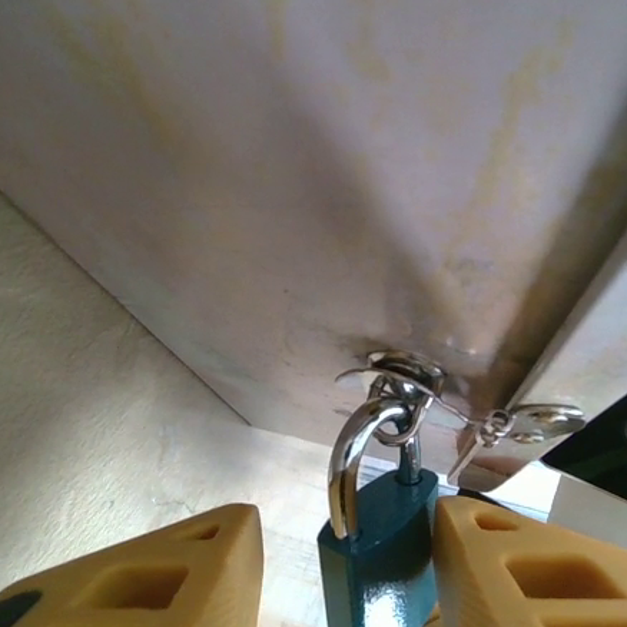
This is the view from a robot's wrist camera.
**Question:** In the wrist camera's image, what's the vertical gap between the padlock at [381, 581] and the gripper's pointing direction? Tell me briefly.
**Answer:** Around 0.006 m down, I think.

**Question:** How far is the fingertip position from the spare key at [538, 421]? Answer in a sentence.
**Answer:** It's 0.036 m.

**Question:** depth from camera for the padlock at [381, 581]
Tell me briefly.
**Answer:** Maybe 0.091 m.

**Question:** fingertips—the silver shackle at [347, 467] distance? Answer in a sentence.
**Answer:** The gap is 0.015 m.

